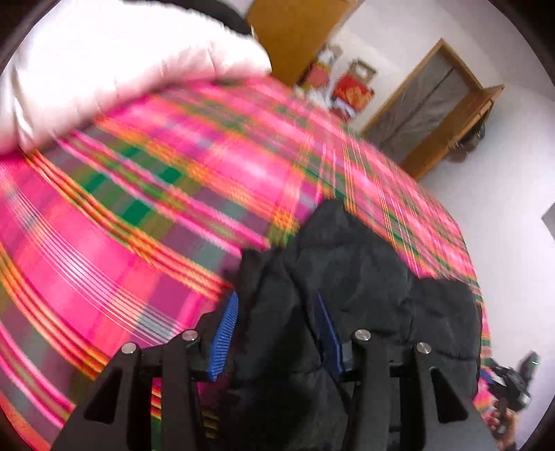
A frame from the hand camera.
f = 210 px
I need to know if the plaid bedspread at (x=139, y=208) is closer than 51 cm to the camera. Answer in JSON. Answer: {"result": true}
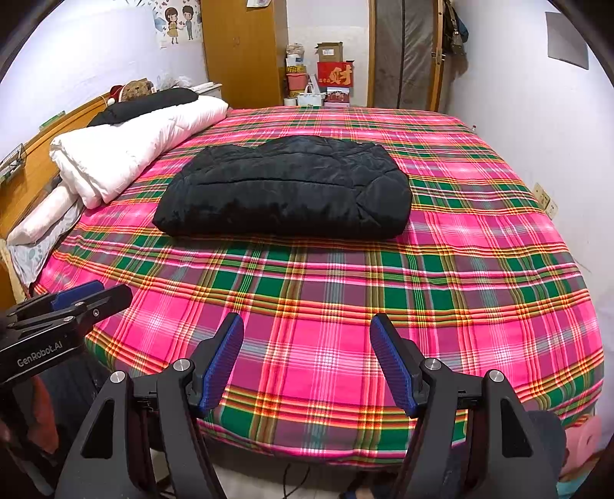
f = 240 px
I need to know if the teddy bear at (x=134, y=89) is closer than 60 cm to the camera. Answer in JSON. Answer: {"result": false}
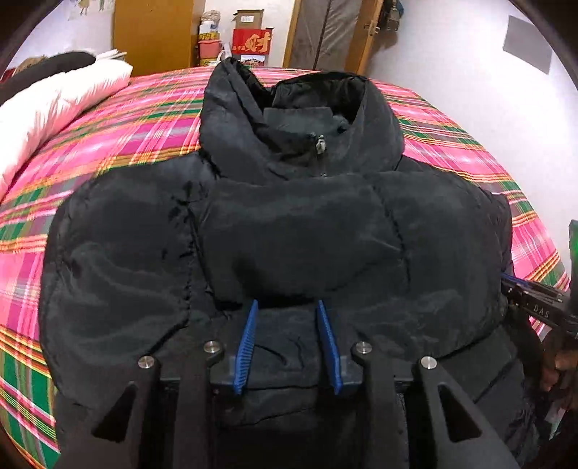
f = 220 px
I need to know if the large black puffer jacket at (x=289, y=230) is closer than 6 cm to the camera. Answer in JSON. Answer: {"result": false}
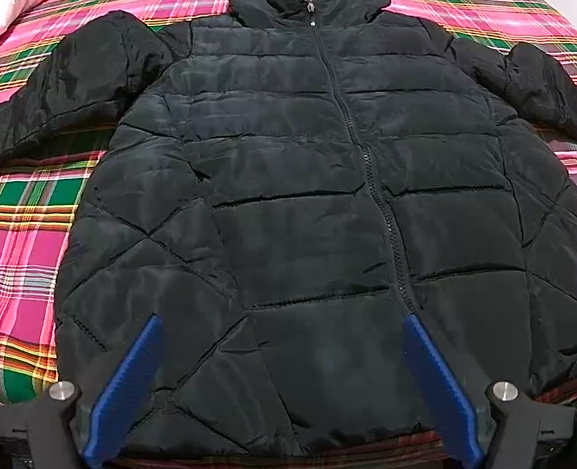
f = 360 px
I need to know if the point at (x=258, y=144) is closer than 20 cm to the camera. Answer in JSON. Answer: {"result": false}
